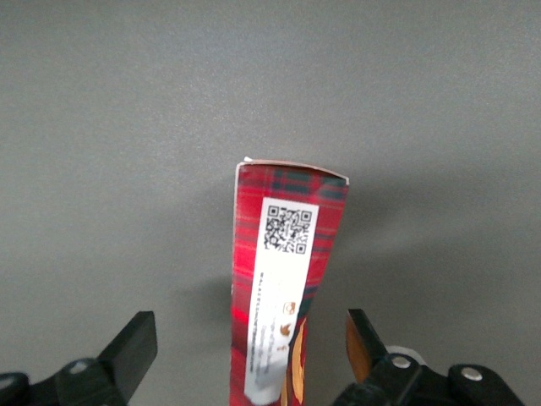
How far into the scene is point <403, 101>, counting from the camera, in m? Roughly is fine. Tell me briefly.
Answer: Depth: 0.20 m.
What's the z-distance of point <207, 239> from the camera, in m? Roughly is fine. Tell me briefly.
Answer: The depth is 0.22 m.
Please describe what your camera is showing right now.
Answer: A red tartan box with a QR code on its white label is in front of a plain grey surface, with black gripper fingers at the lower left and right.
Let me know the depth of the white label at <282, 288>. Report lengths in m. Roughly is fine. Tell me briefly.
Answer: Around 0.11 m.
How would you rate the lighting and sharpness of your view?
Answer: Dim, soft lighting; slightly grainy and soft
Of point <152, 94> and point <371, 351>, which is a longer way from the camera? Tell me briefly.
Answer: Point <152, 94> sits farther back.
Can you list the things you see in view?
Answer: A red tartan box, black gripper fingers, a plain grey surface
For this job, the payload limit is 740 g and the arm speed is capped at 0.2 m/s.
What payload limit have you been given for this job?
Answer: 740 g
